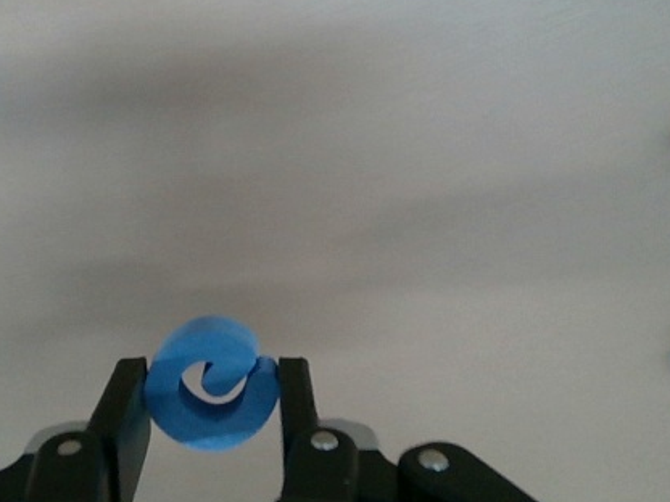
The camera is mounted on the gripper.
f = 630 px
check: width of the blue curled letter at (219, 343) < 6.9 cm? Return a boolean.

true

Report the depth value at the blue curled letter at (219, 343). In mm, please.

145 mm

